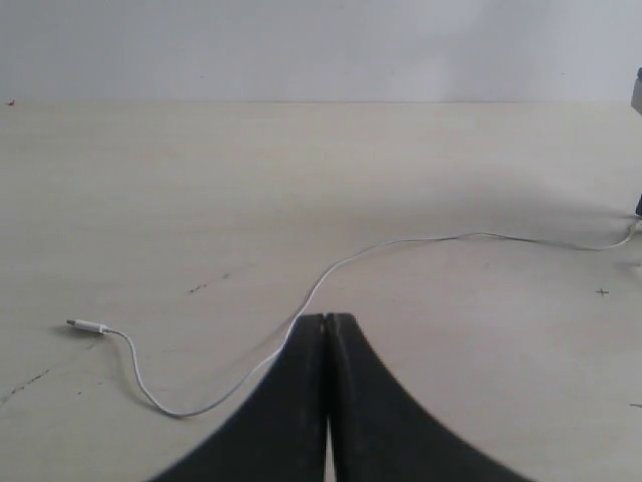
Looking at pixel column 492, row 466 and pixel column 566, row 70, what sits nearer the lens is pixel column 492, row 466.
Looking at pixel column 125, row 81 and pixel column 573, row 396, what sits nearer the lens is pixel column 573, row 396.
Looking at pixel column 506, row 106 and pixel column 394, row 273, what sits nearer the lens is pixel column 394, row 273.
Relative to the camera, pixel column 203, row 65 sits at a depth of 63.1 cm.
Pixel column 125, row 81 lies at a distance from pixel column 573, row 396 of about 58.7 cm.
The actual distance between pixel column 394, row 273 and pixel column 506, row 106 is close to 42.3 cm.
